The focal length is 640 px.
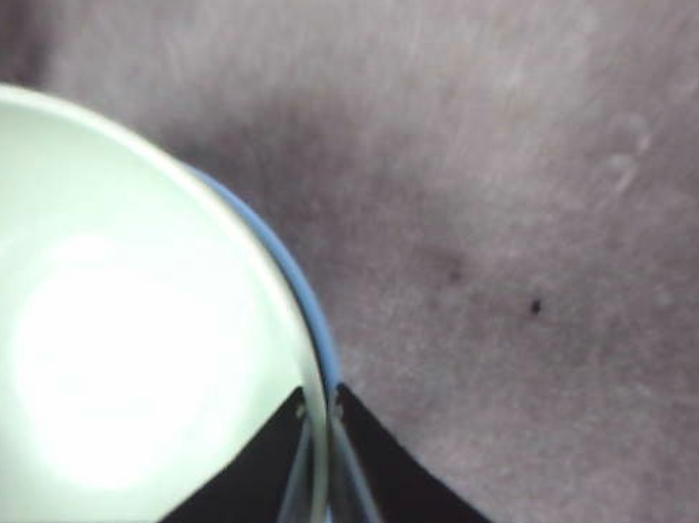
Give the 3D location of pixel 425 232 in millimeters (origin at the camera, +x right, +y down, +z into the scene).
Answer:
(23, -9, 196)

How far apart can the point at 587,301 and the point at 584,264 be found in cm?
1.1

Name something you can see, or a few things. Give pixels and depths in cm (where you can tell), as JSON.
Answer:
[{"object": "pale green bowl", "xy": [83, 354], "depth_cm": 16.2}, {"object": "blue bowl", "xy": [307, 314]}]

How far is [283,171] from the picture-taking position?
20.6cm

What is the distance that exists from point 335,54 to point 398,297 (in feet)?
0.269

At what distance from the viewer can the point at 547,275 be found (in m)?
0.188

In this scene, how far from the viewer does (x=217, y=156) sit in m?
0.210

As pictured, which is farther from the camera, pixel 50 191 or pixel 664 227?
pixel 664 227

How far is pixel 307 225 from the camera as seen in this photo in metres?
0.202

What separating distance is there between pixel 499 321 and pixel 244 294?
7.9cm

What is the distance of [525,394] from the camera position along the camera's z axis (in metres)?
0.184

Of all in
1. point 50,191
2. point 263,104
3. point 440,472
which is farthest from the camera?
point 263,104

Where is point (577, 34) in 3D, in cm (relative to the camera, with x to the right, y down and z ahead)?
(6.8, -6.8, 19.9)

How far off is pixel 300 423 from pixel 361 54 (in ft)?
0.452

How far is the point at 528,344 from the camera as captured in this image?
186mm

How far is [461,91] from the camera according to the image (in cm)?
20.2

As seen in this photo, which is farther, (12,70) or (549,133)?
(12,70)

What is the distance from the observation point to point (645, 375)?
0.180 meters
